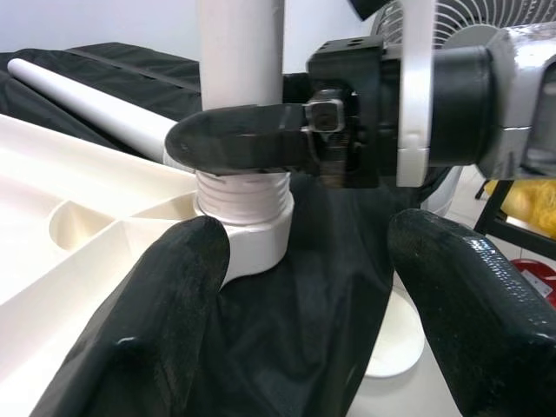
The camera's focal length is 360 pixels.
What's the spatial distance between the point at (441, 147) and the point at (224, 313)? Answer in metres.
Roughly 0.123m in a straight line.
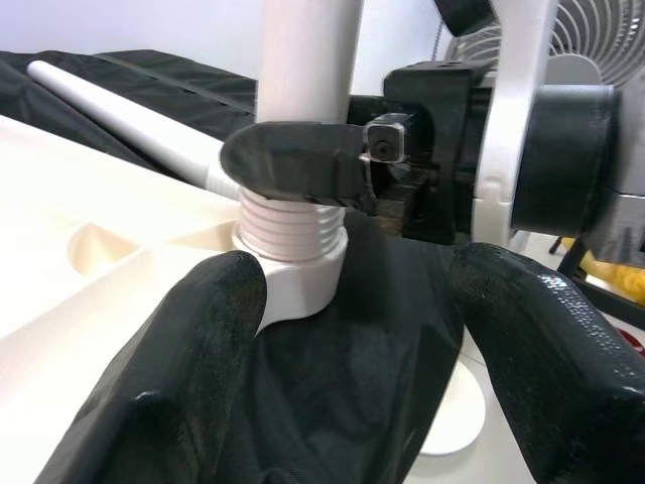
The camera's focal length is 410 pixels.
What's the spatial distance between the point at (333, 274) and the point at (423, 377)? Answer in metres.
Roughly 0.063m in a straight line.
